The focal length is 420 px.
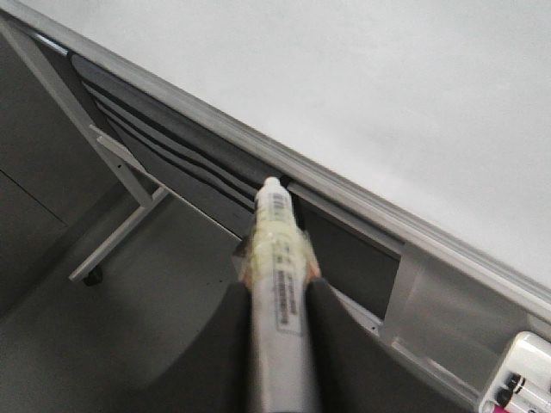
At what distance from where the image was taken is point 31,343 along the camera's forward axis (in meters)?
1.170

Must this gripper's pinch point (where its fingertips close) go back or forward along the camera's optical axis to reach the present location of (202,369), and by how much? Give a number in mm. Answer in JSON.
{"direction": "back", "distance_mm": 44}

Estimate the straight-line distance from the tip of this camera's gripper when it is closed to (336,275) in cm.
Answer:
49.1

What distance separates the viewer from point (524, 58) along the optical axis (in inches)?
8.27

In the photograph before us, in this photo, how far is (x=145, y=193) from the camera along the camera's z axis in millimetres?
1176

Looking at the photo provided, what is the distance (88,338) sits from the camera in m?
1.153

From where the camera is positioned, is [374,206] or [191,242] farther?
[191,242]

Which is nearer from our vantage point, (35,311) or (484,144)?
(484,144)

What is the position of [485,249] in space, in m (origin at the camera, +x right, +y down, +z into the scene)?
(0.125, 0.032, 0.256)

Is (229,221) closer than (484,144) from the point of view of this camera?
No

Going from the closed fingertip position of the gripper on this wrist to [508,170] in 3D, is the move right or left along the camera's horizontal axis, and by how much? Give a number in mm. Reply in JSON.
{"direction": "right", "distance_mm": 125}

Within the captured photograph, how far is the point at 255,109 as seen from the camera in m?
0.328

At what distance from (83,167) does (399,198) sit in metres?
1.039

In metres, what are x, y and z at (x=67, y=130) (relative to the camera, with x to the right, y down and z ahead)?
(-0.506, -0.160, 1.017)

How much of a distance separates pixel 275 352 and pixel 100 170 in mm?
1205

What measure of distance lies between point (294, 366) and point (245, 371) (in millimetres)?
14

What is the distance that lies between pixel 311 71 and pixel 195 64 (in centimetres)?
11.4

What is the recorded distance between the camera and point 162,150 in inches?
23.72

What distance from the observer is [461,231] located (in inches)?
10.26

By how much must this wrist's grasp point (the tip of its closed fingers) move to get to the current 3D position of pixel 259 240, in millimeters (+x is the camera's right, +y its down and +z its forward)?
(-6, -19, 6)

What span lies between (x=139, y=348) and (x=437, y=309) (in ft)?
2.990

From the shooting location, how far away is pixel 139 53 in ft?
1.271

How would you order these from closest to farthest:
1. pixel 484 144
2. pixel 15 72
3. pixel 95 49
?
1. pixel 484 144
2. pixel 95 49
3. pixel 15 72

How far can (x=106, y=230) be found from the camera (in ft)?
4.234

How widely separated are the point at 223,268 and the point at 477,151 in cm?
101.1

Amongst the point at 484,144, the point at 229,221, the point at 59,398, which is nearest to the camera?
the point at 484,144

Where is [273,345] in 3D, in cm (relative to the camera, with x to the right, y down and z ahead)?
(-0.1, 3.0, 8.5)
